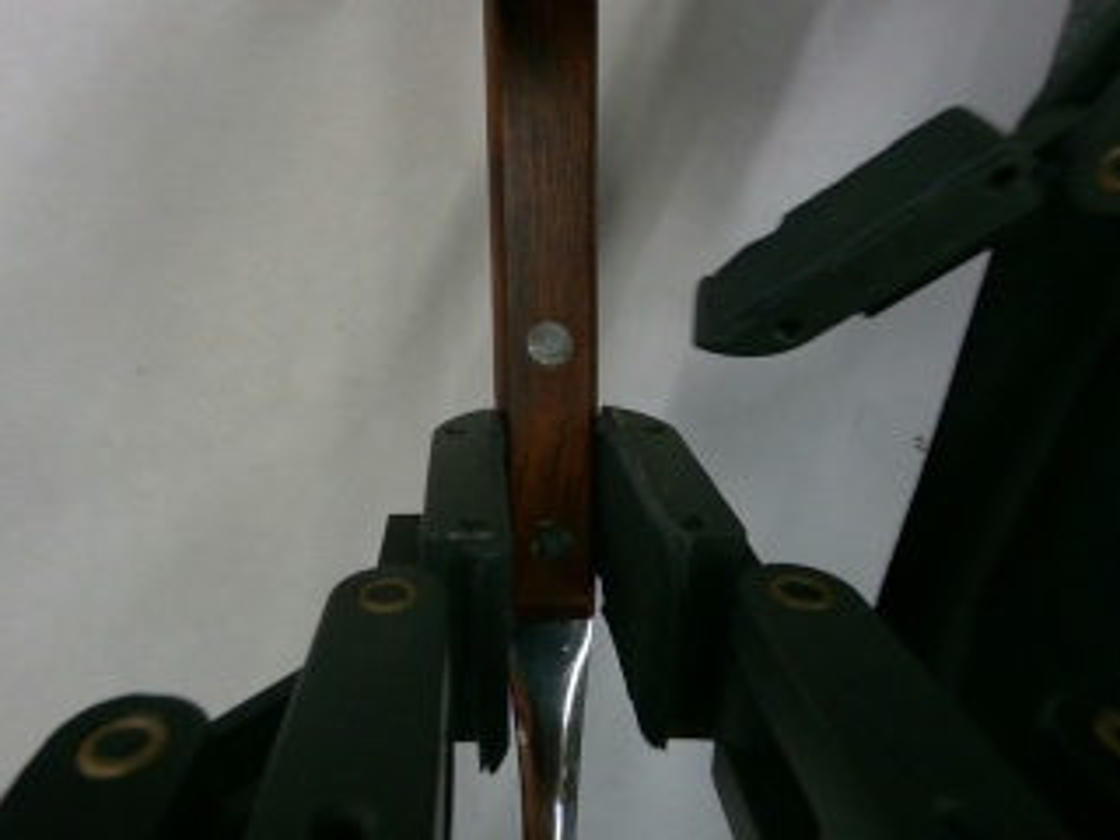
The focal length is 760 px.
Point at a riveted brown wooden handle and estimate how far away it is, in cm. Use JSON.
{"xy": [554, 57], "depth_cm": 8.7}
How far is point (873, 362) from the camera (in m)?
0.153
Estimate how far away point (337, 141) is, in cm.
14.5
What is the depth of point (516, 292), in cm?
8.8
